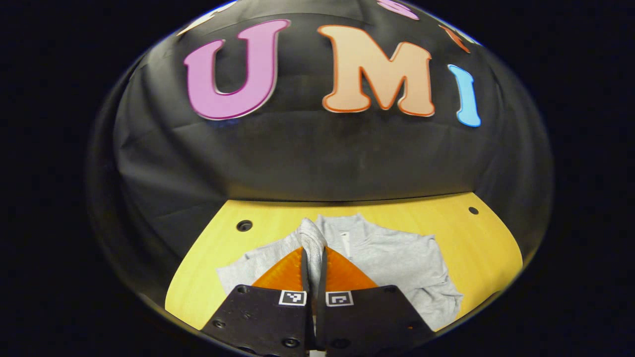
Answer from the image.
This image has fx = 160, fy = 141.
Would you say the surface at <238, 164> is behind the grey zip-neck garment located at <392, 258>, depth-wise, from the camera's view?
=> yes
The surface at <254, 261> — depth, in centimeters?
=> 28.2cm
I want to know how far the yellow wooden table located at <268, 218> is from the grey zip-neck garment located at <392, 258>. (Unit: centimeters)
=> 36.4cm
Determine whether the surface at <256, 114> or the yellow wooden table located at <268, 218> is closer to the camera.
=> the surface at <256, 114>
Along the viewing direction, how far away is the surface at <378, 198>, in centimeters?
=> 51.1cm
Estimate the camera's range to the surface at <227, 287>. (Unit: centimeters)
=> 21.5cm
